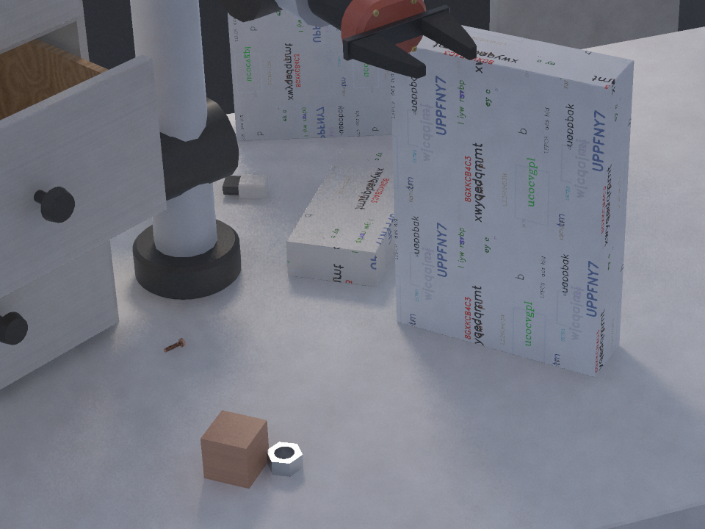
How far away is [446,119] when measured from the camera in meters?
1.580

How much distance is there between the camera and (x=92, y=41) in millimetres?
4204

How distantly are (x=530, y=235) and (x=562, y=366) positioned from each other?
4.97 inches

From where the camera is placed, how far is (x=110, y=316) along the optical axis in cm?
170.2

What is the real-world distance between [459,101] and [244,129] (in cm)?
48.1

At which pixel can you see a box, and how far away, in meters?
[513, 197], 1.585 meters

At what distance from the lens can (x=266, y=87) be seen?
6.485ft

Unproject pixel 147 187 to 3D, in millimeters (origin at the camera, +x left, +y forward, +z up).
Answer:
(165, 1557, 62)

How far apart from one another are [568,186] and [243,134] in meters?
0.540

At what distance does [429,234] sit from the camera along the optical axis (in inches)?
64.90

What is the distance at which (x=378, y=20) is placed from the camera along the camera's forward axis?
4.540ft

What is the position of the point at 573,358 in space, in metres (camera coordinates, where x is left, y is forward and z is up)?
(-0.187, 1.637, -0.079)

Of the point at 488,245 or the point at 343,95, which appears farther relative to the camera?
the point at 343,95

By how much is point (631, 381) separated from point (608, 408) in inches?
1.70

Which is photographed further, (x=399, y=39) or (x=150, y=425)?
(x=150, y=425)

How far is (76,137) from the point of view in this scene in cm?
147.7

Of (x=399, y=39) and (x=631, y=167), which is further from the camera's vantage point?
(x=631, y=167)

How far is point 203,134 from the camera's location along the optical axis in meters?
1.701

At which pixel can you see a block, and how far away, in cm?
(235, 449), 150.8 cm
